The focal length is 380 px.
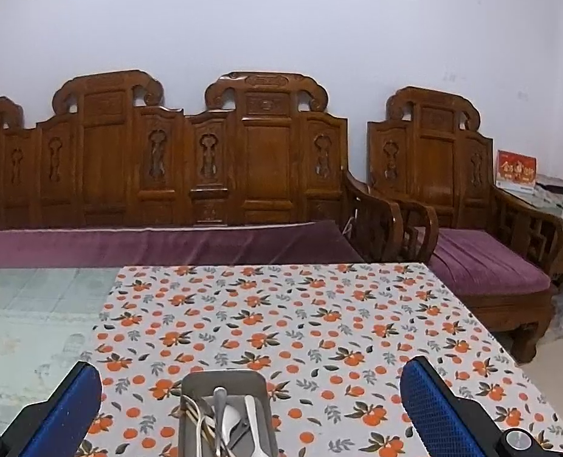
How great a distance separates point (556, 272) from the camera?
1.350 meters

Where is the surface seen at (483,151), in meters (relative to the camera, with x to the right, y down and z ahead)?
(1.028, -0.404, 1.682)

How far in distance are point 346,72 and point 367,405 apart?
1.431 meters

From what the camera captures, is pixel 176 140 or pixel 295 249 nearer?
pixel 295 249

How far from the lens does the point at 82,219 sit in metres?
1.477

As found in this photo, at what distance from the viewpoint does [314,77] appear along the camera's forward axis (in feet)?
5.114

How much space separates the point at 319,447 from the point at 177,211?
1.246 meters

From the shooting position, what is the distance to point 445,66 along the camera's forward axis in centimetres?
158.8

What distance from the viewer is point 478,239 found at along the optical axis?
5.049ft

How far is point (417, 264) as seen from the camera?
103.3 centimetres

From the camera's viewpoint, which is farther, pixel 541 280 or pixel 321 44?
pixel 321 44

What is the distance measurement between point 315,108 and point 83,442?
4.877 ft

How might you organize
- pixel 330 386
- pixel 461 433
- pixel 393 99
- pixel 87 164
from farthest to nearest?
1. pixel 393 99
2. pixel 87 164
3. pixel 330 386
4. pixel 461 433

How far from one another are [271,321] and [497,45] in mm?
1845

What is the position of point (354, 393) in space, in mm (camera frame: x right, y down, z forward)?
(122, 264, 556)

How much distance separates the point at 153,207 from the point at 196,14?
87.3cm

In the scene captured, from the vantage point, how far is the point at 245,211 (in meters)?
1.569

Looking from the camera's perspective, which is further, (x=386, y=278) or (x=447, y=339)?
(x=386, y=278)

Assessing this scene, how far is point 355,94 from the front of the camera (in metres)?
1.599

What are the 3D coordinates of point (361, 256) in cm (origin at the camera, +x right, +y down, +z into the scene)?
(28.7, 9.9, 131.8)

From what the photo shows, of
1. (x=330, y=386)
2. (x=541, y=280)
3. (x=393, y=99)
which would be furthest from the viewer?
(x=393, y=99)

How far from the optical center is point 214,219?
155.4cm

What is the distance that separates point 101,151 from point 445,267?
4.749 ft
